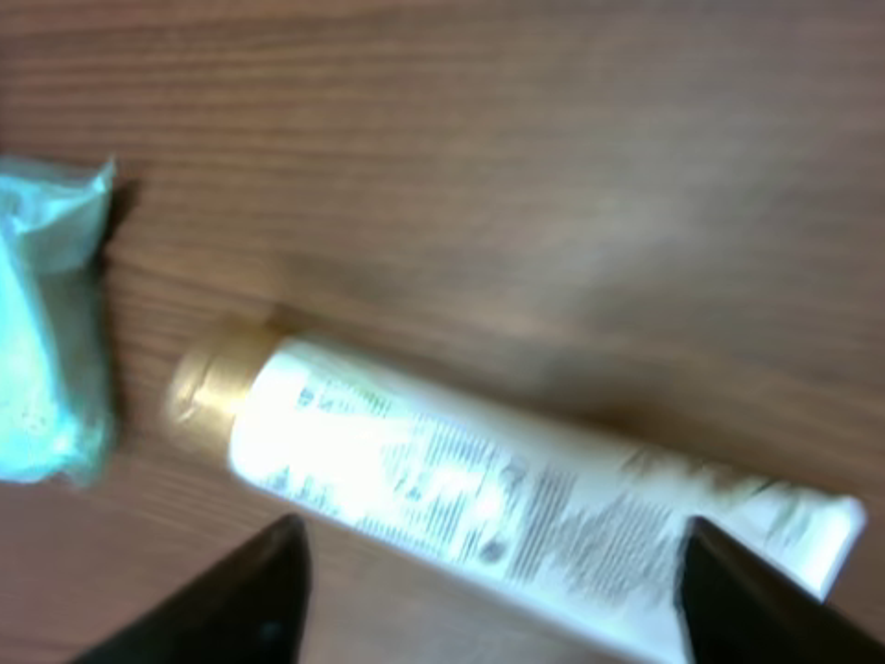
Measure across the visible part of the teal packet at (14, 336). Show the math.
Real span: about 13.2 cm
Opposite edges: (14, 159), (14, 480)
Span in pixels = 480 - 159 = 321 px
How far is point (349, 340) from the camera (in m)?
0.222
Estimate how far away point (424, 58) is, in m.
0.212
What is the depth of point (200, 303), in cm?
23.4
